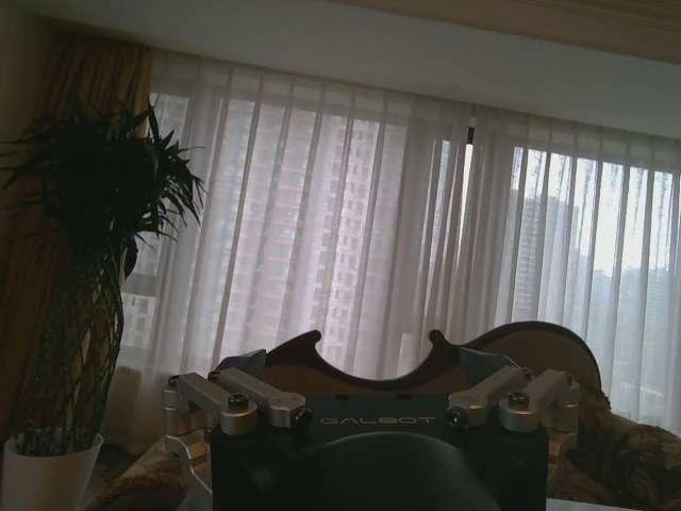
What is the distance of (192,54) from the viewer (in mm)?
2457

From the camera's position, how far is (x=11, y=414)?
215.1 cm

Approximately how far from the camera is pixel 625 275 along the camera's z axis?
2.62 metres

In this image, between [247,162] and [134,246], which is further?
[247,162]

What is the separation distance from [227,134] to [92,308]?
49.44 inches

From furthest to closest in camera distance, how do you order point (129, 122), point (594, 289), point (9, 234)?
point (594, 289), point (9, 234), point (129, 122)

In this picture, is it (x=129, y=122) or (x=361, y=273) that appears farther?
(x=361, y=273)

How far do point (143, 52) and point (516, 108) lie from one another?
215.8 centimetres

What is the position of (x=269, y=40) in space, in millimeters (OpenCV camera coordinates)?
(-363, -1088, 2069)

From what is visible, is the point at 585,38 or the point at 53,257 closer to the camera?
the point at 585,38

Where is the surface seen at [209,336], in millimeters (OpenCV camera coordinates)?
(-771, 441, 2408)

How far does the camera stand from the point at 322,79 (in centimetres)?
254.2

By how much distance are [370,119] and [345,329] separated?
1.28 meters

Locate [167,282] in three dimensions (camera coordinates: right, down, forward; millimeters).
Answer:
(-1021, 130, 2433)

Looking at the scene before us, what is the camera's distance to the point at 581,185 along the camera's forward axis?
2664 mm

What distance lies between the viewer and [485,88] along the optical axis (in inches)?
88.24

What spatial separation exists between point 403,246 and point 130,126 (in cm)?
156.5

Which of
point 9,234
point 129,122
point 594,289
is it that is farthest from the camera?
point 594,289

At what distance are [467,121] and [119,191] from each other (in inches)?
79.66

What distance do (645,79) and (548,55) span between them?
1.625ft

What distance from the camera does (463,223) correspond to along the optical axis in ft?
8.48

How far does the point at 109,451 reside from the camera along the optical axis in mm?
2302

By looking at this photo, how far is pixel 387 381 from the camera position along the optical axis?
1.88 meters
